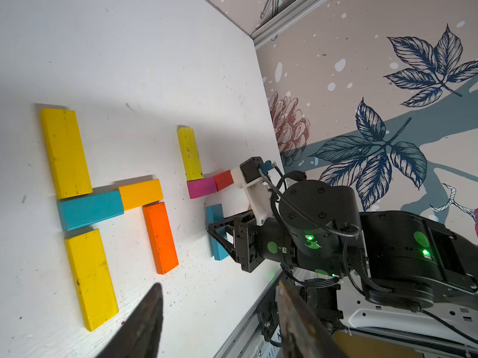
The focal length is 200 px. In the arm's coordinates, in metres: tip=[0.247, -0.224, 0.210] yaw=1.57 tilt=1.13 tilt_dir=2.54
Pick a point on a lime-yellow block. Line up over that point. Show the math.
Lime-yellow block: at (87, 260)
Where the gripper would land: (82, 274)
Offset right in the image ≈ 0.002 m
Offset up in the image ≈ 0.013 m
Image right, in the arm's axes = (cos(yaw), sin(yaw)) = (cos(1.57), sin(1.57)) = (0.001, 1.000)
Image up, in the arm's axes = (-sin(yaw), cos(yaw)) = (-1.000, 0.001)
Move = offset right × image right + offset up × image up = 0.002 × (0.001, 1.000) + 0.013 × (-1.000, 0.001) = (-0.013, 0.002) m
New position = tip + move = (0.247, -0.224) + (-0.013, 0.002) = (0.234, -0.222) m
Length of the move = √((-0.013)² + 0.002²) = 0.013 m
Lined up before moving (within 0.02 m)? 0.013 < 0.02, so yes
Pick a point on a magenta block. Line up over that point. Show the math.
Magenta block: at (203, 187)
Where the gripper would land: (82, 274)
Offset right in the image ≈ 0.164 m
Offset up in the image ≈ 0.128 m
Image right, in the arm's axes = (cos(yaw), sin(yaw)) = (cos(1.57), sin(1.57)) = (0.001, 1.000)
Image up, in the arm's axes = (-sin(yaw), cos(yaw)) = (-1.000, 0.001)
Move = offset right × image right + offset up × image up = 0.164 × (0.001, 1.000) + 0.128 × (-1.000, 0.001) = (-0.128, 0.164) m
New position = tip + move = (0.247, -0.224) + (-0.128, 0.164) = (0.119, -0.060) m
Length of the move = √((-0.128)² + 0.164²) = 0.208 m
Lined up before moving (within 0.02 m)? 0.208 ≥ 0.02, so no
